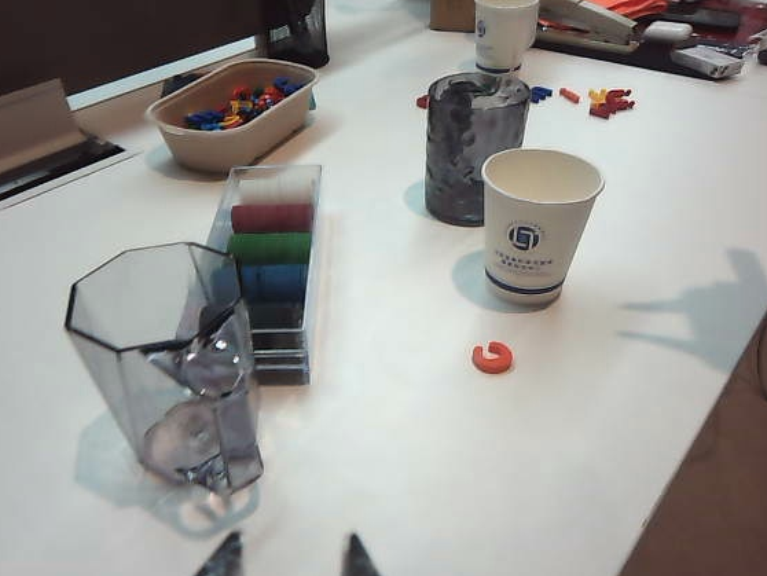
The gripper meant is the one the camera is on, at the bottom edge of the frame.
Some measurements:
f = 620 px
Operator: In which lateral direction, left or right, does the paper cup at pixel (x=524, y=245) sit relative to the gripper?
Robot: Right.
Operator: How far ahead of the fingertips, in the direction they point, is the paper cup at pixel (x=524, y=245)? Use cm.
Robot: 29.7 cm.
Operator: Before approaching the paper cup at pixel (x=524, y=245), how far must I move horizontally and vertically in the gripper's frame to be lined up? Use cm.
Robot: Right by 11.3 cm, down by 7.5 cm.
